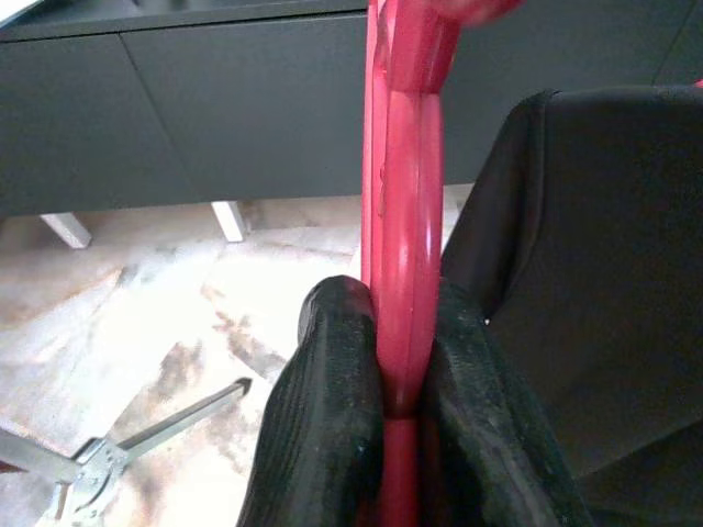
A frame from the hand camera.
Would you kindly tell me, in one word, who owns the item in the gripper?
Unknown

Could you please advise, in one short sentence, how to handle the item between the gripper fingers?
Keep a firm but gentle grip on it and move it slowly so it doesn't slip or bump the nearby furniture.

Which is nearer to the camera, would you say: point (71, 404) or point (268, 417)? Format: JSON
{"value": "point (268, 417)"}

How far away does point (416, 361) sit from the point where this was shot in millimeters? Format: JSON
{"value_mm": 63}

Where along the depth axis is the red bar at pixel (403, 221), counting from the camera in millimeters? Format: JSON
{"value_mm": 61}

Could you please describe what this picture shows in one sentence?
Two black gripper fingers hold a glossy red object upright, with a dark chair-like form on the right, dark panels behind, and a mottled pale floor with a metal stand's legs at the lower left.

